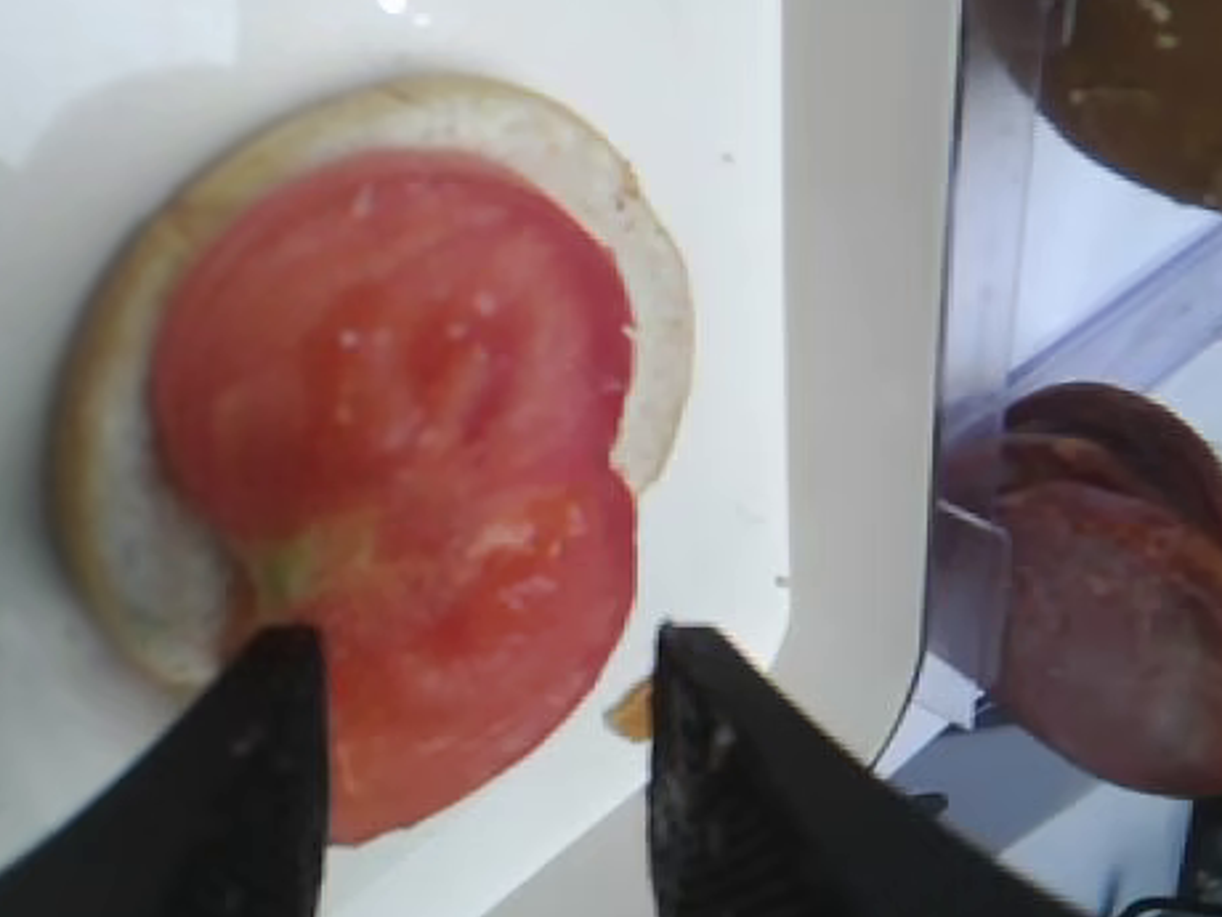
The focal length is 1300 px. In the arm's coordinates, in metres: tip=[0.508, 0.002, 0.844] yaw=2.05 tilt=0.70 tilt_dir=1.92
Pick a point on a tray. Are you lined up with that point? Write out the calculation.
Tray: pixel (867, 243)
Where the gripper would land if lowered straight down: (316, 585)
Gap right in the image ~ 0.107 m
Gap up in the image ~ 0.014 m
Image right, in the arm's axes = (cos(yaw), sin(yaw)) = (cos(2.05), sin(2.05)) = (-0.461, 0.887)
Image up, in the arm's axes = (-sin(yaw), cos(yaw)) = (-0.887, -0.461)
Move = gap right * image right + gap up * image up = 0.107 * (-0.461, 0.887) + 0.014 * (-0.887, -0.461) = (-0.062, 0.088) m
New position = tip + move = (0.508, 0.002) + (-0.062, 0.088) = (0.446, 0.090) m
Length of the move = sqrt((-0.062)**2 + 0.088**2) = 0.108 m
Lined up (within 0.02 m)? 0.108 >= 0.02, so no
